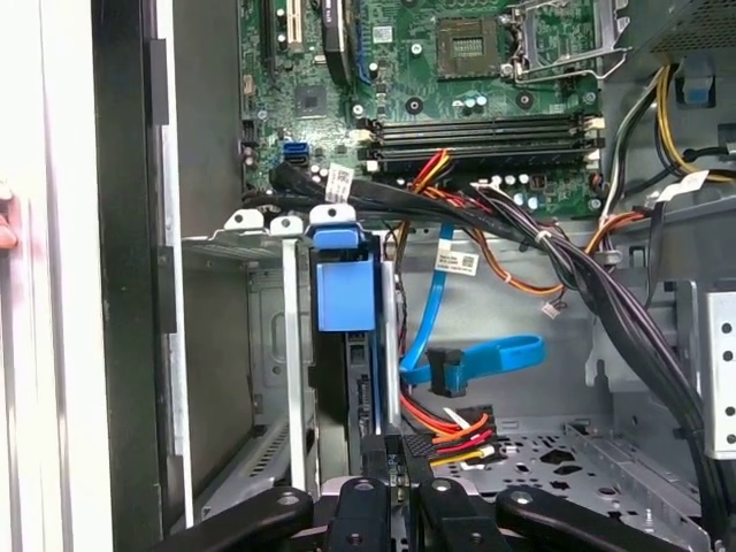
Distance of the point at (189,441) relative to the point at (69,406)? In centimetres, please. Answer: 24 centimetres
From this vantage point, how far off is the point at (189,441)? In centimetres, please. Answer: 17 centimetres
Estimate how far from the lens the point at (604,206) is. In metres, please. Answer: 0.30 metres
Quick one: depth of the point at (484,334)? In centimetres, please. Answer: 32 centimetres
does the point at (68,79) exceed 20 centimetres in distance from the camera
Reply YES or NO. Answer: YES
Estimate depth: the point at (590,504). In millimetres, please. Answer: 216 millimetres
